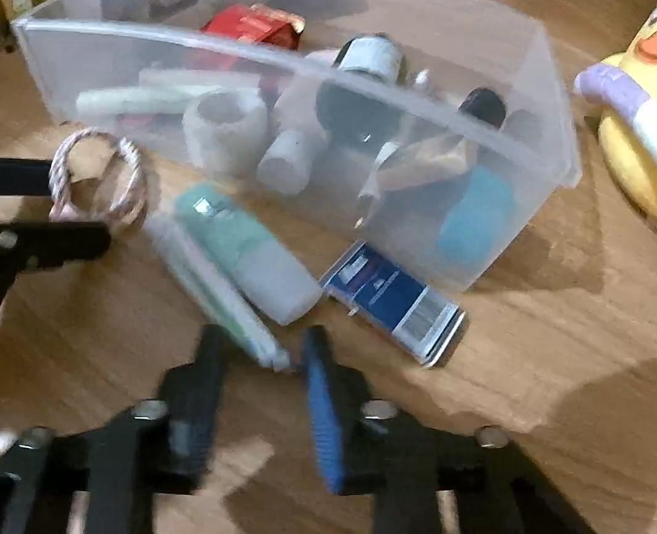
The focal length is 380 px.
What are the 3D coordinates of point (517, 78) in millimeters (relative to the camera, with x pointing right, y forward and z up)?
(126, 202, 115)

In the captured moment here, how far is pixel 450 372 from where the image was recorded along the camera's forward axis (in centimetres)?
13.4

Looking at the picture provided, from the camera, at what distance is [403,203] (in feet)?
0.424

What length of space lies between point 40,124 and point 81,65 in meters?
0.085

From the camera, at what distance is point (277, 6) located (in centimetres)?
23.1

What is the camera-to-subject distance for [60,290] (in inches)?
5.07

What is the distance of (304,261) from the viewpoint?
152 millimetres

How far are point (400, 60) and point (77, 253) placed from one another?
0.177m

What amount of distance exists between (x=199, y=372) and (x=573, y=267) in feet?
0.595

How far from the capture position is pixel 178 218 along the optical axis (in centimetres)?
14.3

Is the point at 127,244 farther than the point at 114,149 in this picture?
No

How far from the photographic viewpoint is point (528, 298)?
0.156 m

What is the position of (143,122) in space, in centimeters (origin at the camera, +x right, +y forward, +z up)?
(-8.7, 15.7, 6.9)

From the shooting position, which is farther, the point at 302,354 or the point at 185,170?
the point at 185,170

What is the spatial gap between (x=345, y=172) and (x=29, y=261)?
0.116 m

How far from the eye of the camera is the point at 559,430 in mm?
125

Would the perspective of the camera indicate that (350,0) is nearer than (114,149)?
No

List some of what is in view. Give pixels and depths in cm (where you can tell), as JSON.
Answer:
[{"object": "mint bottle", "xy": [248, 254], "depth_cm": 13.4}, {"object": "clear plastic bin", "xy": [266, 50]}, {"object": "thin white-and-green tube", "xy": [204, 279], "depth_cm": 12.8}, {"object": "pink-and-white braided band", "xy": [130, 167]}, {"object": "blue box", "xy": [390, 303], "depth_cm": 13.8}]
